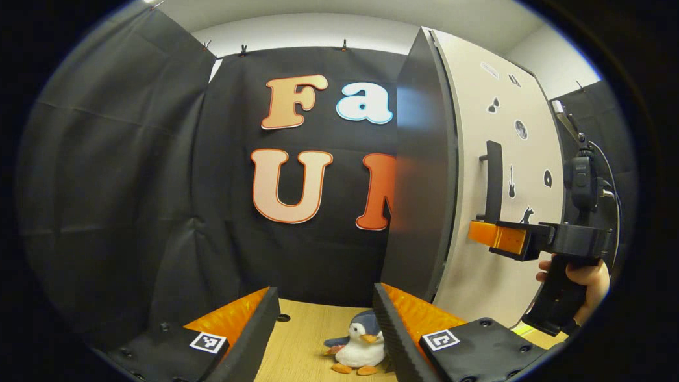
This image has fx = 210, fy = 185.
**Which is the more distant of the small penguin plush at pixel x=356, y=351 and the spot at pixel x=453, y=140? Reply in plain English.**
Looking at the small penguin plush at pixel x=356, y=351 and the spot at pixel x=453, y=140, the one further back is the small penguin plush at pixel x=356, y=351.

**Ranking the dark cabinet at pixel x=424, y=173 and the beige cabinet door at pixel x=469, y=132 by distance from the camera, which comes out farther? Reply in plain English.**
Of the dark cabinet at pixel x=424, y=173 and the beige cabinet door at pixel x=469, y=132, the camera is farther from the dark cabinet.

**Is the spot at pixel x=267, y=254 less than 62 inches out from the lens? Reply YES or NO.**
YES

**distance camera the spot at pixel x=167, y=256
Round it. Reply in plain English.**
Seen from the camera, the spot at pixel x=167, y=256 lies at a depth of 21 inches.

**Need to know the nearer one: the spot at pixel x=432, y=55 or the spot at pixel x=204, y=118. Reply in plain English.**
The spot at pixel x=432, y=55 and the spot at pixel x=204, y=118 differ in depth, and the closer of them is the spot at pixel x=432, y=55.

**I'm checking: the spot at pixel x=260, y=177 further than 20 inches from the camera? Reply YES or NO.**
YES

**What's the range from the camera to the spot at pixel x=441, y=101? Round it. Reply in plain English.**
Judging by eye, the spot at pixel x=441, y=101 is 12 inches from the camera.

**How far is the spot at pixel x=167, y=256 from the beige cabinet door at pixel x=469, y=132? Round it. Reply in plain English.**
As the crow flies, the spot at pixel x=167, y=256 to the beige cabinet door at pixel x=469, y=132 is 38 inches.

